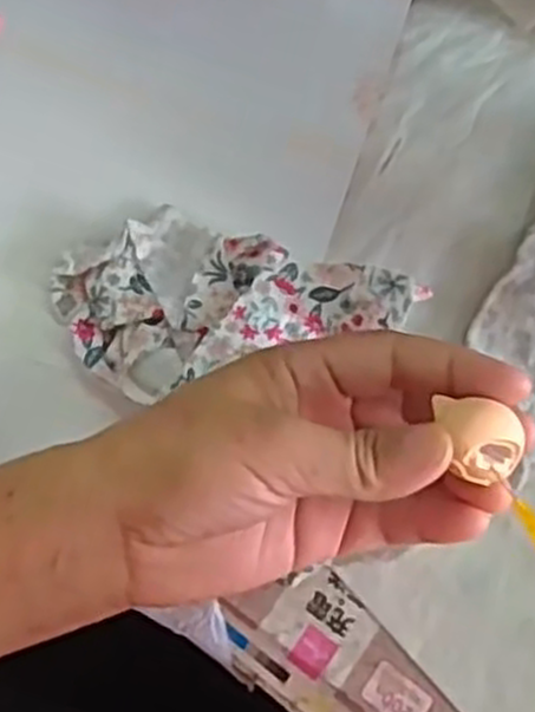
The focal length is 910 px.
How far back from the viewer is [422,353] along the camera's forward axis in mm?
302

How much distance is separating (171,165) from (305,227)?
0.07m

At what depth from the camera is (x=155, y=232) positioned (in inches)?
15.03

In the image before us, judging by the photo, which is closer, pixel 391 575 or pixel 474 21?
pixel 391 575

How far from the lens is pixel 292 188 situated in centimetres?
40.3

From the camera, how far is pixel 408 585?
37.1 cm

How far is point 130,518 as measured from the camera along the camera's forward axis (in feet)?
0.92

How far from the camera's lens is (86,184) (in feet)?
1.30

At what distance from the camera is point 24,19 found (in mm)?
409

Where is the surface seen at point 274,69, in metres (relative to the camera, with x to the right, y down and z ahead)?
(0.003, -0.133, 0.410)

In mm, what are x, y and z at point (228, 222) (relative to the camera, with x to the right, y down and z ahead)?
(-17, -59, 398)

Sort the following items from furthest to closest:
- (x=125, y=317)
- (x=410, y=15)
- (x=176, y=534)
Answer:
(x=410, y=15), (x=125, y=317), (x=176, y=534)

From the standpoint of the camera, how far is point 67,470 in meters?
0.29

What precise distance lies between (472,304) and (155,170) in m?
0.15

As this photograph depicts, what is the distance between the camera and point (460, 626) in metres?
0.37

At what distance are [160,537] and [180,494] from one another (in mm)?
18

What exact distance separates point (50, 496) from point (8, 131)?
0.19m

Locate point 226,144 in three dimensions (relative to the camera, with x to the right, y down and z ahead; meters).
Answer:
(-0.019, -0.096, 0.405)

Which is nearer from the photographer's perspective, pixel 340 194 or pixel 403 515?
pixel 403 515

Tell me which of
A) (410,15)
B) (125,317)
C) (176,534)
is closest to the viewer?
(176,534)

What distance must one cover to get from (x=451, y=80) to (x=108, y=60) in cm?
16.0

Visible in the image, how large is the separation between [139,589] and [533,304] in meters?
0.20

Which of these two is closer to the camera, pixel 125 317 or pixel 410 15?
pixel 125 317
